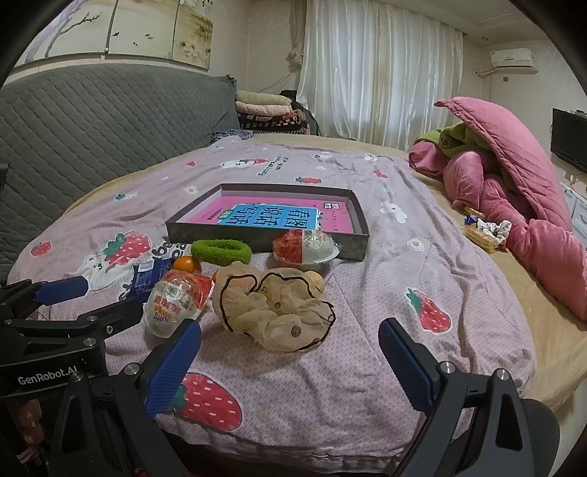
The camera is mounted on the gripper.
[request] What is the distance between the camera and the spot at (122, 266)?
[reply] 10 in, roughly.
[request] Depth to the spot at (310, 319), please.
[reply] 7 in, roughly.
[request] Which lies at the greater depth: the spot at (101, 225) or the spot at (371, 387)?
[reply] The spot at (101, 225) lies farther out.
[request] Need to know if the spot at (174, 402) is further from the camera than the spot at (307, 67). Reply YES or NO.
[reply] NO
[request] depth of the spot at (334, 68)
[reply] It's about 79 in away.
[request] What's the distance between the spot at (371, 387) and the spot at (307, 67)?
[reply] 121 in or so.
